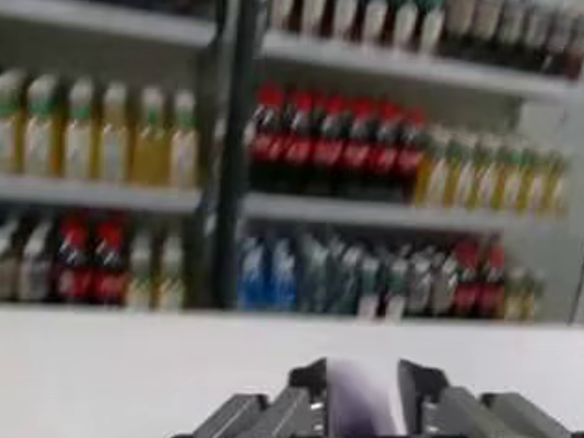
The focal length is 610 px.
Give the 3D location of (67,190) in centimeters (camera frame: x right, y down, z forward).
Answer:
(-45.9, -5.8, 128.4)

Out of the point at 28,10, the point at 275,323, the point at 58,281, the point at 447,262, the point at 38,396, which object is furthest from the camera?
the point at 447,262

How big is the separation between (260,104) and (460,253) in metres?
0.683

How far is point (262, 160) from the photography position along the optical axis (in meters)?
1.403

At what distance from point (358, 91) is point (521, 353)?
1197 mm

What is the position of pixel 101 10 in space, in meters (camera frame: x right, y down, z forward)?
(-0.372, -0.408, 1.228)

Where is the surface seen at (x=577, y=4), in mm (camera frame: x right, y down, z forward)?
(769, -575, 1607)

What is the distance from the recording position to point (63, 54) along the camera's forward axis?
1.533 m

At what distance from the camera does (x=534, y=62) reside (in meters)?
1.538

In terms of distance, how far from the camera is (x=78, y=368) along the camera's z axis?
490 millimetres

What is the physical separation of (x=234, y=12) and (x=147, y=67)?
0.465m

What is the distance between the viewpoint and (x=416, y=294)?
5.077ft

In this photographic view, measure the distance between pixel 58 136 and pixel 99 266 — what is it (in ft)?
0.948

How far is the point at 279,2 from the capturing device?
1.335 m

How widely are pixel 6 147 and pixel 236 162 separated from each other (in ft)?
1.524

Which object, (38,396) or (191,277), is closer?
(38,396)

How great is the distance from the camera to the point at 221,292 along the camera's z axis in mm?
1369

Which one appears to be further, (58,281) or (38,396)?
(58,281)

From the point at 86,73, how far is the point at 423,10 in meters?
0.840

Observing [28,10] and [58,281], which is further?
[58,281]

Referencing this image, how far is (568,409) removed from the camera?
1.712 feet

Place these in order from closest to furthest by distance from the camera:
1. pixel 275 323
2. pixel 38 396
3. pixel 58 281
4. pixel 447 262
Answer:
pixel 38 396, pixel 275 323, pixel 58 281, pixel 447 262

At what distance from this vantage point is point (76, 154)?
1306mm
